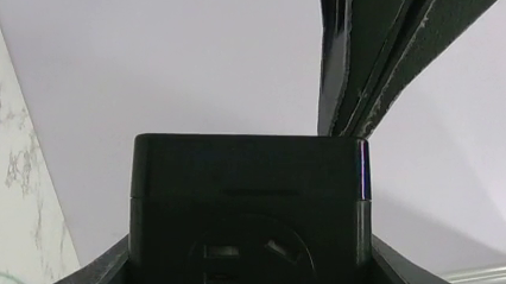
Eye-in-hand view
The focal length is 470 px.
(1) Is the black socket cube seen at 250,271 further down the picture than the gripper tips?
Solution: yes
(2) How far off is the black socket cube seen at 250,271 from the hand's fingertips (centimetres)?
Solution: 4.0 cm
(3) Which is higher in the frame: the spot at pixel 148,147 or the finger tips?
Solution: the spot at pixel 148,147
